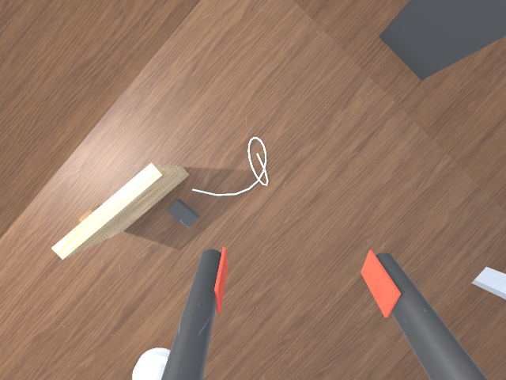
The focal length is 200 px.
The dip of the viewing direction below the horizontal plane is 85°.
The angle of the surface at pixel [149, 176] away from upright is 90°.
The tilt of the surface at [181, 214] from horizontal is 0°.
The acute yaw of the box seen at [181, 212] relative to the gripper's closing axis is 40°.
